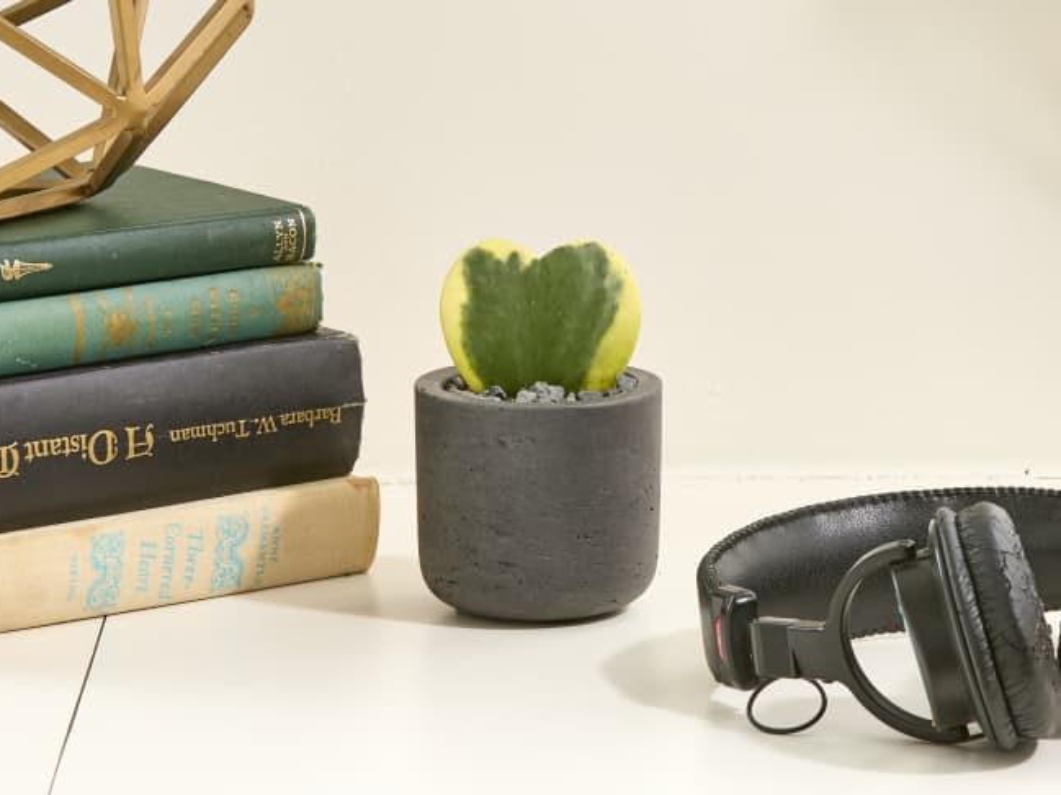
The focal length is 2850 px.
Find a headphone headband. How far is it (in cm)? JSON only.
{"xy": [832, 550], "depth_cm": 108.4}
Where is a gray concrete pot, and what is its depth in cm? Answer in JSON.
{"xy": [537, 499], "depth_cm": 107.2}
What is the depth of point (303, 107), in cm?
137.1
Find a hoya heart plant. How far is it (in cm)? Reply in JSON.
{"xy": [540, 316], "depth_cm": 109.4}
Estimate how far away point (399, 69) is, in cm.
137.4
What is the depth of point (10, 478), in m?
1.090
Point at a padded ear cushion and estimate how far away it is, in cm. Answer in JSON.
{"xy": [1001, 624], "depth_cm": 91.0}
